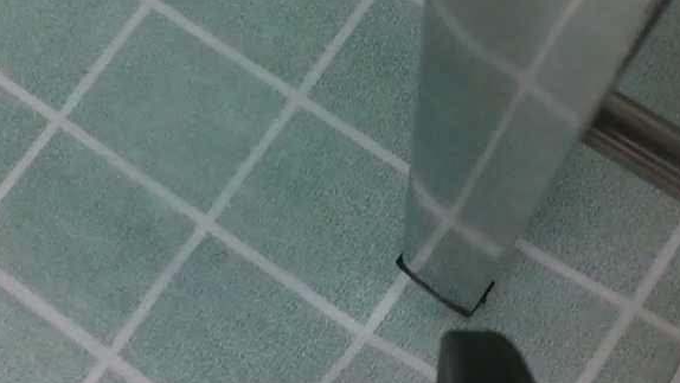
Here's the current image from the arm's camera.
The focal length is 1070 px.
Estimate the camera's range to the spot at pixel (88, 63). 273 mm
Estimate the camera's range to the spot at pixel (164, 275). 259 mm
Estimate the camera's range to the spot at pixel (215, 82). 271 mm
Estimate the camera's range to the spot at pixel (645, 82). 270 mm
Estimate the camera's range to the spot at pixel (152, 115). 269 mm
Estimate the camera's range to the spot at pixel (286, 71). 272 mm
